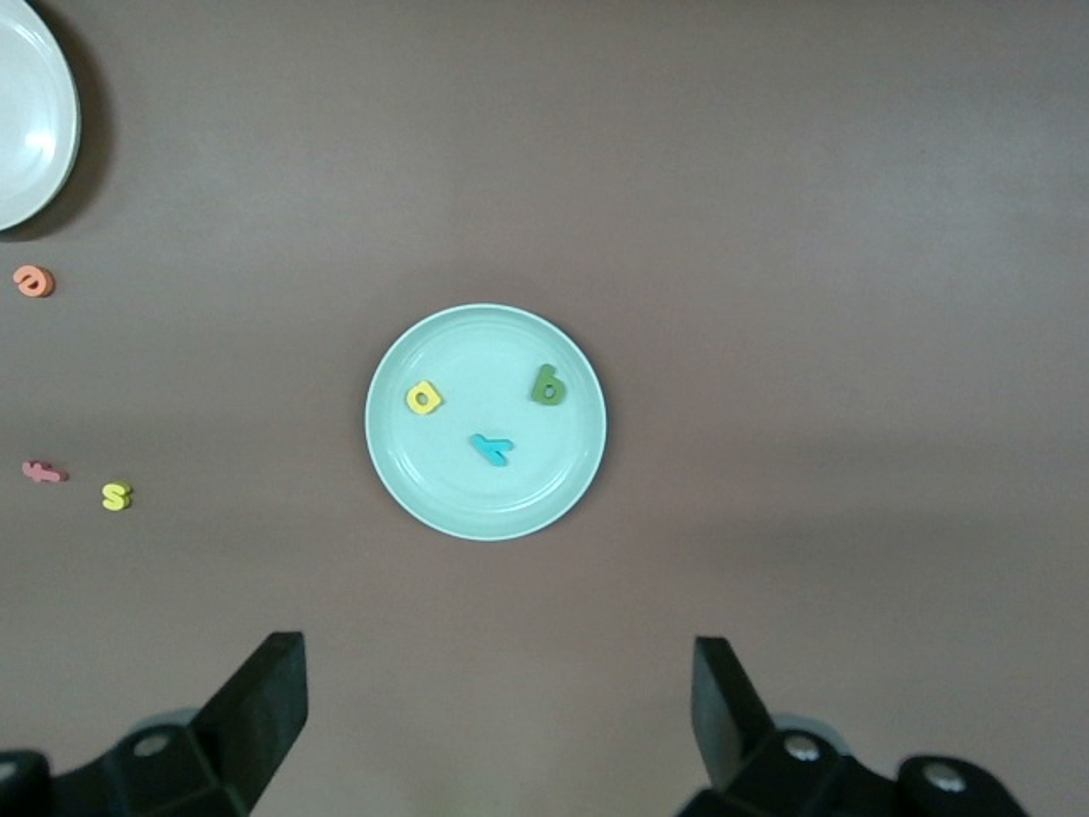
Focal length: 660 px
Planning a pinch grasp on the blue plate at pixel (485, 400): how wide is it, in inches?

About 7.7 inches

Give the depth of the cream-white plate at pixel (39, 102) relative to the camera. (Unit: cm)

About 52.2 centimeters

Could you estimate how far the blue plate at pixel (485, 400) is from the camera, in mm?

About 556 millimeters

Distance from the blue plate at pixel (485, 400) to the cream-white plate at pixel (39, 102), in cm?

About 42.7 centimeters

